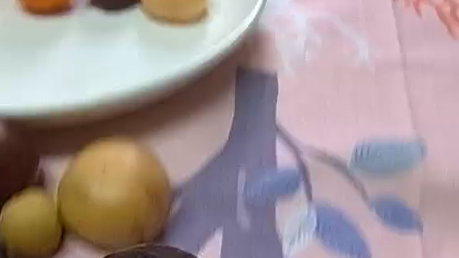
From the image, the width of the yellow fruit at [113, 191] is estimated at 4 centimetres.
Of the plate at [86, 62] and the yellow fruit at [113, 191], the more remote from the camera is the plate.
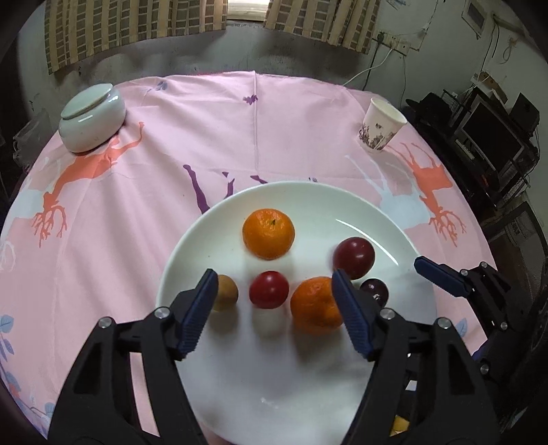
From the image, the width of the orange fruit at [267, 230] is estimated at 4 centimetres.
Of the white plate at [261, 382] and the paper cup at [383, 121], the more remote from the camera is the paper cup.
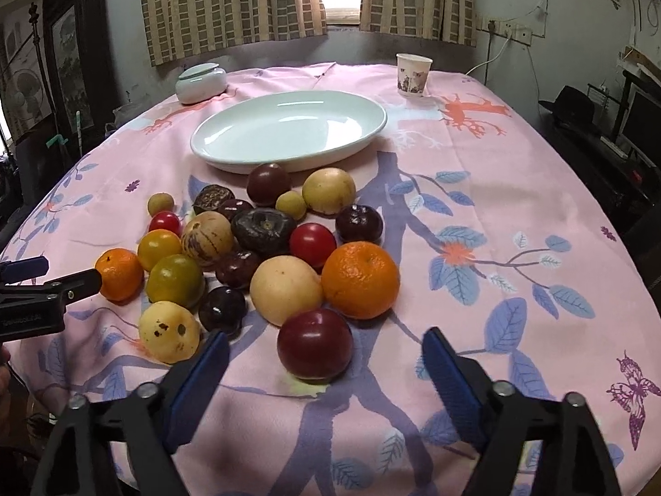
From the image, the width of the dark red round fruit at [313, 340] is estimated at 4 centimetres.
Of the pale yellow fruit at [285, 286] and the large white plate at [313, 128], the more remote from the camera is the large white plate.
